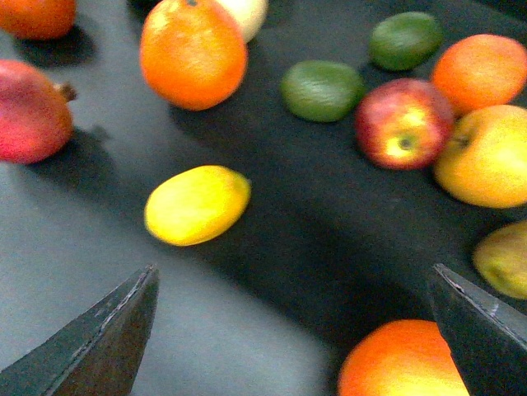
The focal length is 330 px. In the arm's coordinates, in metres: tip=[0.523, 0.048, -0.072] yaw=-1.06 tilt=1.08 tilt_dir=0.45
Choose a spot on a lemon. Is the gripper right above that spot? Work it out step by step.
Lemon: at (198, 204)
Spot straight below the gripper: (244, 348)
Gap right in the image ≈ -0.041 m
Gap up in the image ≈ 0.087 m
Image right, in the arm's axes = (cos(yaw), sin(yaw)) = (cos(-1.06), sin(-1.06)) = (0.489, -0.872)
Image up, in the arm's axes = (-sin(yaw), cos(yaw)) = (0.872, 0.489)
Move = gap right × image right + gap up × image up = -0.041 × (0.489, -0.872) + 0.087 × (0.872, 0.489) = (0.056, 0.078) m
Target = tip + move = (0.523, 0.048) + (0.056, 0.078) = (0.579, 0.126) m
Distance to move = √(0.056² + 0.078²) = 0.096 m
Lined up (within 0.02 m)? 0.096 ≥ 0.02, so no
